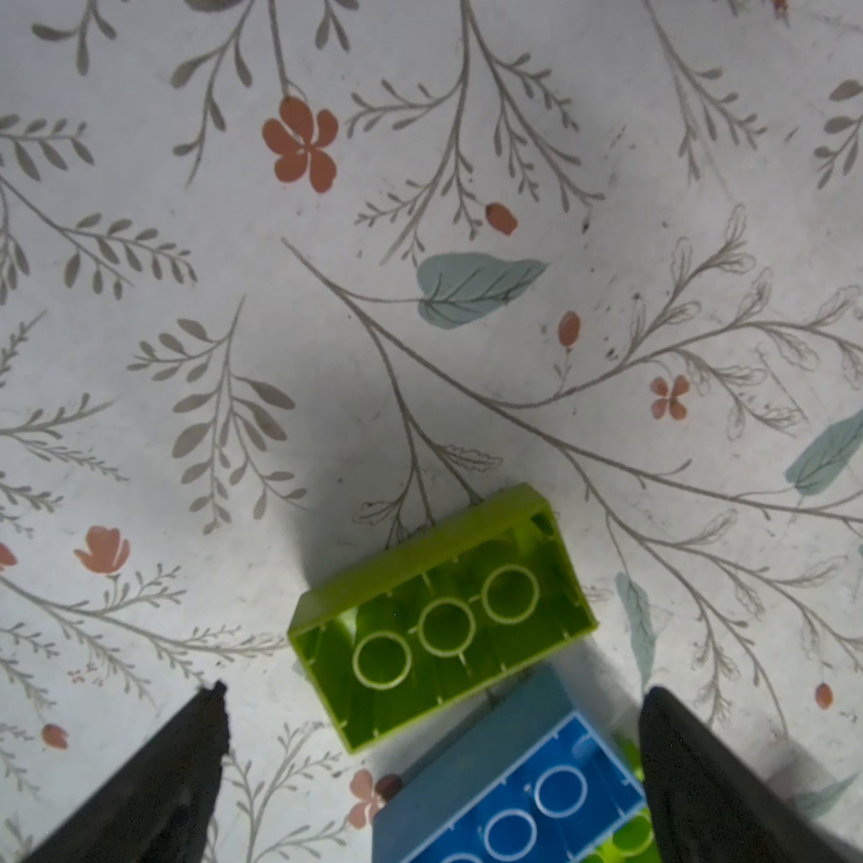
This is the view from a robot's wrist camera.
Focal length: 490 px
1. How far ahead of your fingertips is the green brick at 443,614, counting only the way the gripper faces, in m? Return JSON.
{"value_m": 0.024}
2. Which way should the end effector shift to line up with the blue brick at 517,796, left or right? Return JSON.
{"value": "right"}
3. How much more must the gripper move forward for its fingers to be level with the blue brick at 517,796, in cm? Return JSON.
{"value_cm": 0.9}
